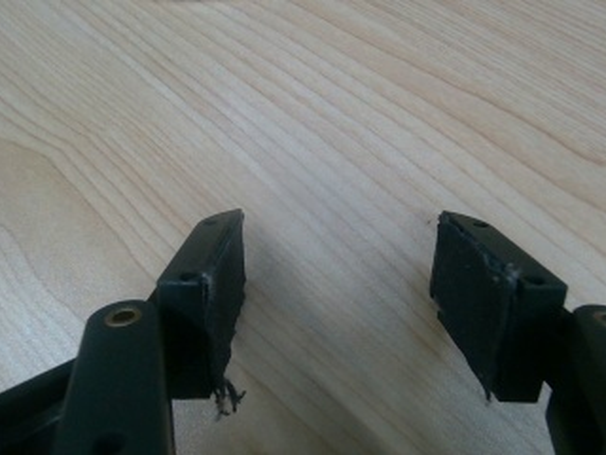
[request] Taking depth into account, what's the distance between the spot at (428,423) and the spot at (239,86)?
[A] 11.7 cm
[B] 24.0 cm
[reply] [A]
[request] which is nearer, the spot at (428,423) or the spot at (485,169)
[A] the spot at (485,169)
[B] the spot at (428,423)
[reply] [B]
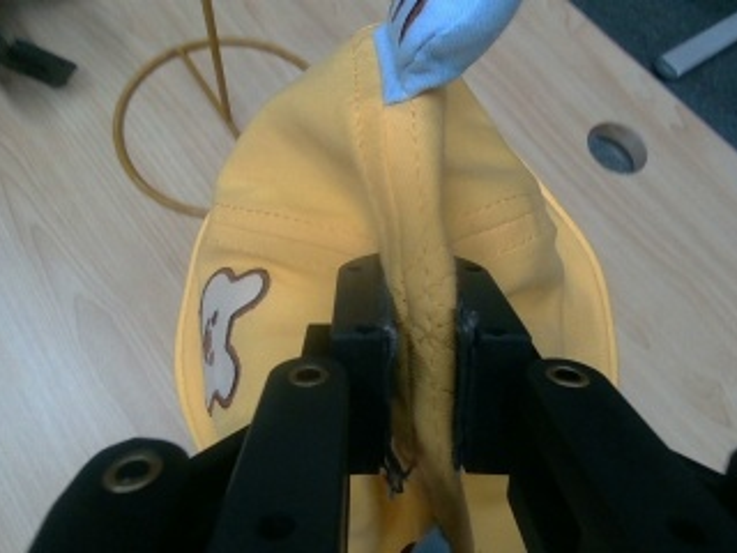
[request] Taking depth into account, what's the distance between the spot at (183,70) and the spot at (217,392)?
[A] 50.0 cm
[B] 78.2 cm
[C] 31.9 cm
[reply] [C]
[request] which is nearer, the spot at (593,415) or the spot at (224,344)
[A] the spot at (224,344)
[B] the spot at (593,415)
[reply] [B]
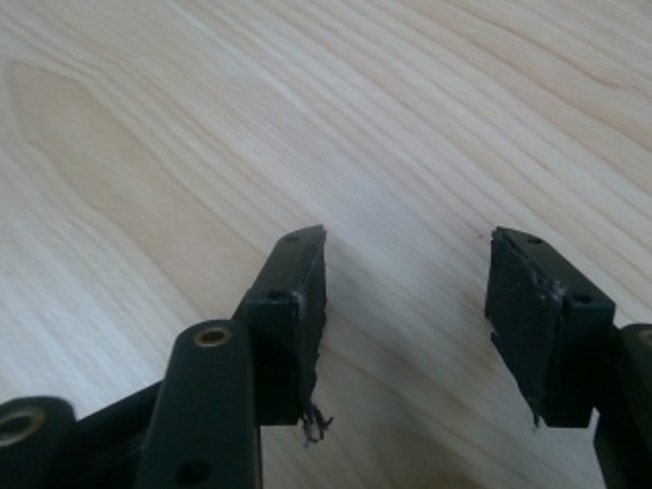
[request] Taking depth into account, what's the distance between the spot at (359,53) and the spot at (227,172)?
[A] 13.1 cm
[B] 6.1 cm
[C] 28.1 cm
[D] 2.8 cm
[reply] [B]
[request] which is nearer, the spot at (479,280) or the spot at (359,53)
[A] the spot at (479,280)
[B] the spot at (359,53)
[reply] [A]
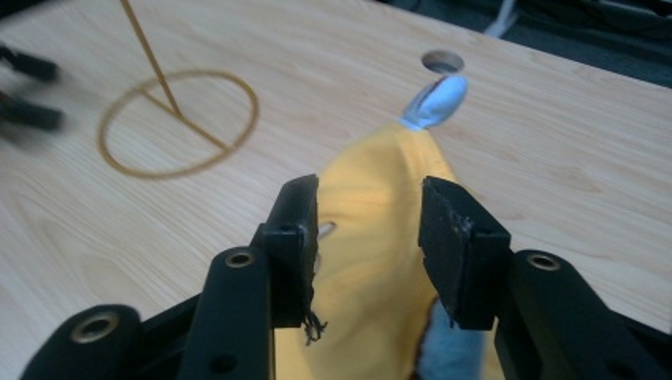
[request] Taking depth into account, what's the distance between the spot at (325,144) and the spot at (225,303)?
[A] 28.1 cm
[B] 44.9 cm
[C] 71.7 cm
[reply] [A]
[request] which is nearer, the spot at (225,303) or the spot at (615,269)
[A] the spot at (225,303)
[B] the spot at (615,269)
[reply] [A]
